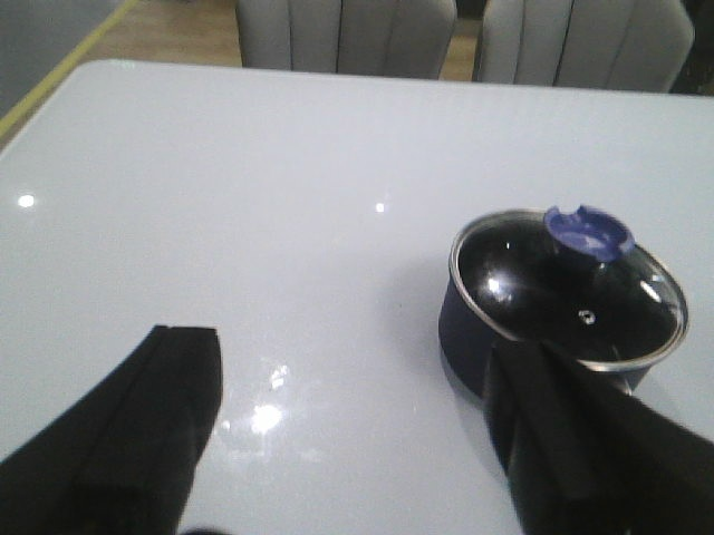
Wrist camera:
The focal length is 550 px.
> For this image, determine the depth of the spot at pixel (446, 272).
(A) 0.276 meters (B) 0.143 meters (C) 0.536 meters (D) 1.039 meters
C
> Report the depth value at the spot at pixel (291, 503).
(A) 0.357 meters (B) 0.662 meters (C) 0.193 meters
A
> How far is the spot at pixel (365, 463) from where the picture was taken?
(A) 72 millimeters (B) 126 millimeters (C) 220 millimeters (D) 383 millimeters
D
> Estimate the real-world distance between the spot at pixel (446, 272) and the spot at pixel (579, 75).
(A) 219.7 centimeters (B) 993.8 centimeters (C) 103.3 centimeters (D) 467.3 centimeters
C
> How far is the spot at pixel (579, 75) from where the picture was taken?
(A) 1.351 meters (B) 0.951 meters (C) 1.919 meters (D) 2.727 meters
A
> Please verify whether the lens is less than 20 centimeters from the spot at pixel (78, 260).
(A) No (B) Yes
A
